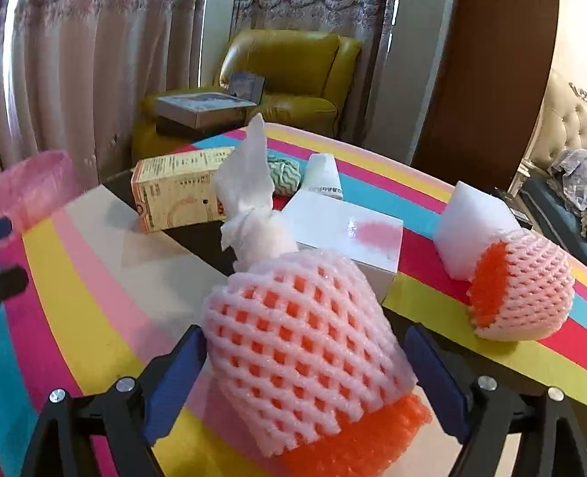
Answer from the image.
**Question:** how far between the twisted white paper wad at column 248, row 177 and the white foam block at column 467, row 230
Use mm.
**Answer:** Straight line: 163 millimetres.

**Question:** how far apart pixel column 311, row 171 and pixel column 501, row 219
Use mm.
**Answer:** Straight line: 187 millimetres.

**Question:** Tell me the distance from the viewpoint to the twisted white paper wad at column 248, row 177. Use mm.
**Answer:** Somewhere near 141 millimetres.

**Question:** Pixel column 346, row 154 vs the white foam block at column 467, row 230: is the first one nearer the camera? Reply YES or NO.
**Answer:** NO

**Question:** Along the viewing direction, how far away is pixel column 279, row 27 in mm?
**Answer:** It's 1438 millimetres away.

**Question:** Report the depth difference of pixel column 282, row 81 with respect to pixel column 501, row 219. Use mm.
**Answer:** Roughly 1161 millimetres.

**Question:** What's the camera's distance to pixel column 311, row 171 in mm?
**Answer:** About 276 millimetres.

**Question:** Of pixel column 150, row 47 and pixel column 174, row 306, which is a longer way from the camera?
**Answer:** Pixel column 150, row 47, I'd say.

